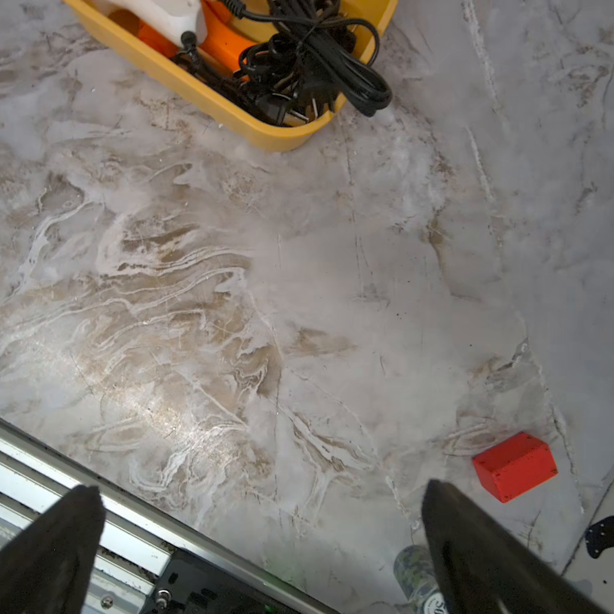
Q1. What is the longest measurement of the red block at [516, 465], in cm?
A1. About 6.4 cm.

